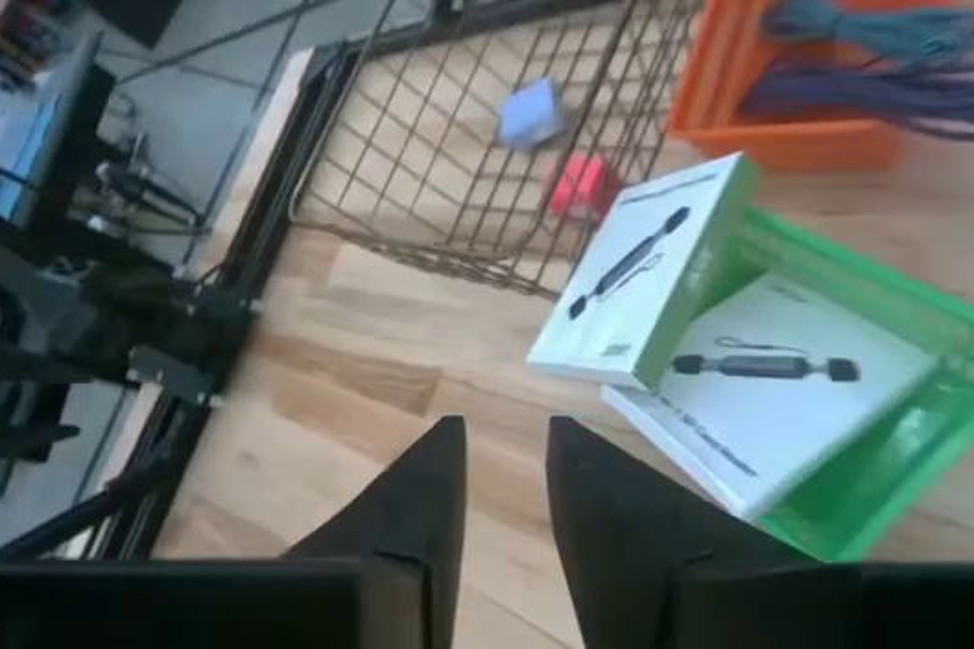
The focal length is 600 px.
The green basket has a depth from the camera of 24 cm.
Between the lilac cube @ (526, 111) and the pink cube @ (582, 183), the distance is 10 cm.
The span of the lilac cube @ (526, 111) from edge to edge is 5 cm.
